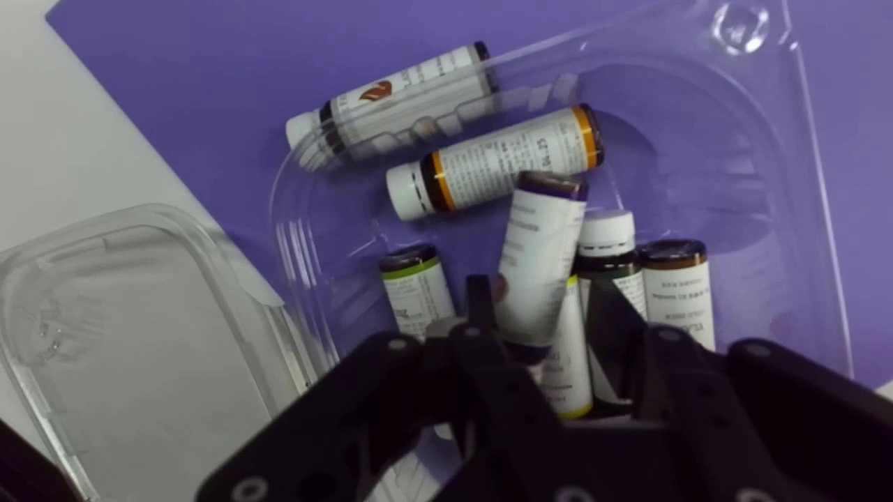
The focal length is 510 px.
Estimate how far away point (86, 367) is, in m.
0.237
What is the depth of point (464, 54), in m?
0.177
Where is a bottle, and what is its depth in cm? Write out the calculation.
Position in the image: (463, 175)
Edge pixels: (390, 196), (599, 132)
Size in pixels = √((599 - 390)² + (196 - 132)²) = 219 px
Real size ≈ 7.7 cm
Distance from the camera = focal length · real size / size in pixels = 510 · 7.7 / 219 = 17.9 cm
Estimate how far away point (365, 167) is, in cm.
20.3
